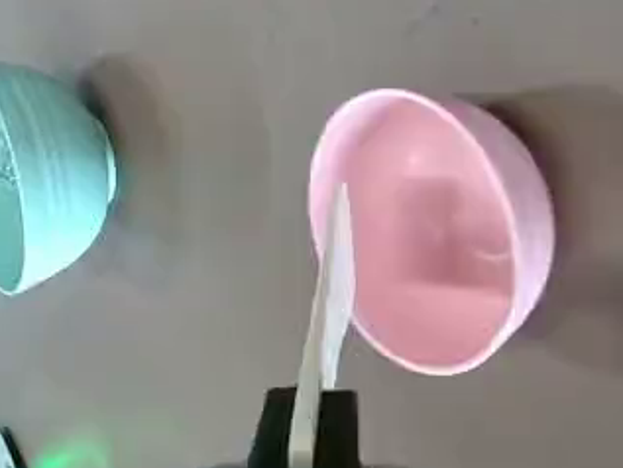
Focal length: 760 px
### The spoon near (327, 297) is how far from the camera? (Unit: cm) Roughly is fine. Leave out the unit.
19

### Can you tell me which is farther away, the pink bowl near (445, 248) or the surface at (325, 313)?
pink bowl near (445, 248)

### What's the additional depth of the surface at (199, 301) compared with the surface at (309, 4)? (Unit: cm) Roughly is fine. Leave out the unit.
19

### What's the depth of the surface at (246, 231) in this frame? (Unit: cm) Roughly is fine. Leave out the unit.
52

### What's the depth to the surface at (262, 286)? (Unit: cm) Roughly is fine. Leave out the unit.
53

